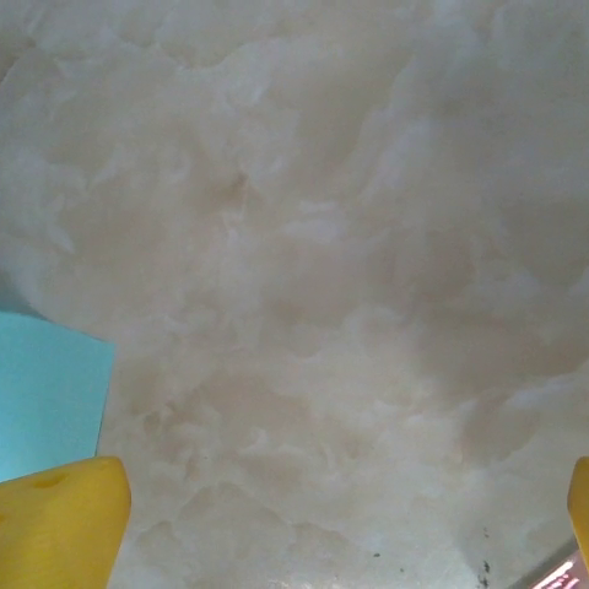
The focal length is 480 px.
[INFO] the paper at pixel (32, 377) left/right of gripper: Left
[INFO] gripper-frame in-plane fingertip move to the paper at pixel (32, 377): Left 14 cm, down 5 cm
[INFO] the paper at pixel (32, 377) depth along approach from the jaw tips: 10 cm
